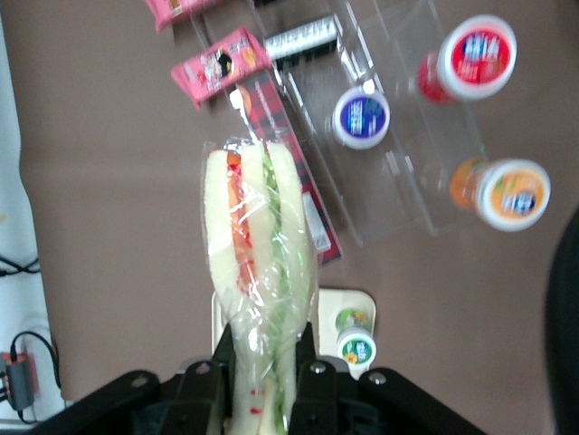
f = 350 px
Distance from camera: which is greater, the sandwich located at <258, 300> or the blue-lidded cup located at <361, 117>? The blue-lidded cup is the more distant one.
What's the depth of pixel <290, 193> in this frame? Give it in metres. Pixel <290, 193> sits about 0.169 m away.
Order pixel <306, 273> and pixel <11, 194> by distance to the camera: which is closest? The nearer one is pixel <306, 273>.
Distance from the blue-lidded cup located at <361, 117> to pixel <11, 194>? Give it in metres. roughly 0.572 m
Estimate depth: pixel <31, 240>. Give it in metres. Its depth is about 0.576 m.
